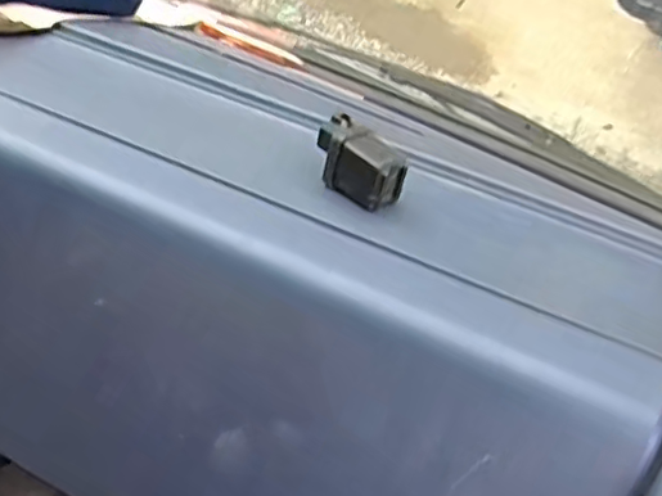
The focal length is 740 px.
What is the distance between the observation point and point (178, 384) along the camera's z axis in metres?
0.332

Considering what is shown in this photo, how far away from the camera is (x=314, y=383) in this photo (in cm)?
30.2

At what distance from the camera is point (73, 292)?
1.146ft

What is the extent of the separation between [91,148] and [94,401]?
122 mm

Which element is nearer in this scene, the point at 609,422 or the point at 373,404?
the point at 609,422

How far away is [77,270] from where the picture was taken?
34.8cm

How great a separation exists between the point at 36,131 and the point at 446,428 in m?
0.248

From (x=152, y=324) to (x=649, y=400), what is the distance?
210 mm

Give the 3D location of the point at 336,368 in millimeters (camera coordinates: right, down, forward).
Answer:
(2, 49, 298)

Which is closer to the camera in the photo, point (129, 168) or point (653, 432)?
point (653, 432)

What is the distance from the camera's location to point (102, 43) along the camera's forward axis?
1.615ft

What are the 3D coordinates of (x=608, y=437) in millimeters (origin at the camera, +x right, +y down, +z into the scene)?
(101, 69, 267)

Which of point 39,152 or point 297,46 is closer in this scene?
point 39,152

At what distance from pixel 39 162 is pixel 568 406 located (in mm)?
266

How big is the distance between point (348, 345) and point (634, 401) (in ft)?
0.357

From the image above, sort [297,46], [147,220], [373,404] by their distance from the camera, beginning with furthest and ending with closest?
[297,46]
[147,220]
[373,404]

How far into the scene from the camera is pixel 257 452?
1.061ft

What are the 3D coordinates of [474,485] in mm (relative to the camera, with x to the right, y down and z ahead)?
(56, 92, 284)

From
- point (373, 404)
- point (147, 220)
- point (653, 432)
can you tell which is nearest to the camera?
point (653, 432)

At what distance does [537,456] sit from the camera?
0.275 metres

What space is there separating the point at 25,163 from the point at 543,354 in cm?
25.8

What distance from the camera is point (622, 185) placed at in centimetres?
52.9

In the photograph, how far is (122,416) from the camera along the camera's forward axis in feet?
1.159
